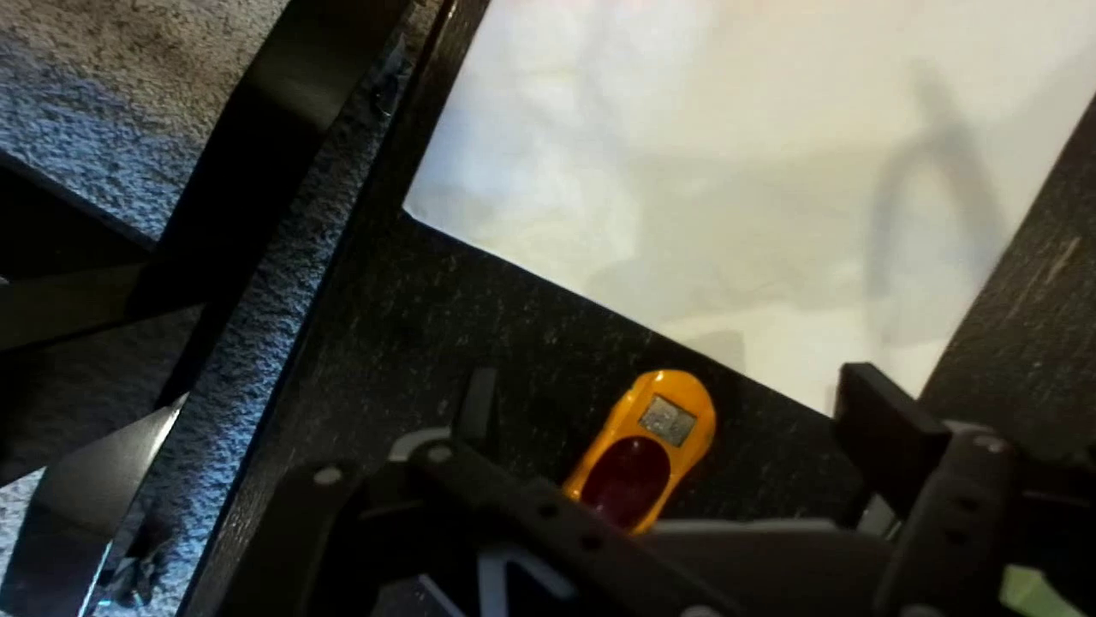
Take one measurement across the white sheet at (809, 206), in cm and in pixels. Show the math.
True size: about 18.4 cm
Edges: (403, 206), (1030, 206)
Size in the image = 1030 - 403 = 627 px
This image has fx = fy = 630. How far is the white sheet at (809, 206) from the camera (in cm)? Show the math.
Distance from the camera = focal length * true size / size in the image = 630 * 18.4 / 627 = 18.5 cm
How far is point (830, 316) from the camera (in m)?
0.19
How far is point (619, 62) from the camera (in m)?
0.18
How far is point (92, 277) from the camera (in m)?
0.38
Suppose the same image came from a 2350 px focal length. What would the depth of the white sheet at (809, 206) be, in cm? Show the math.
Distance from the camera = focal length * true size / size in the image = 2350 * 18.4 / 627 = 69.0 cm
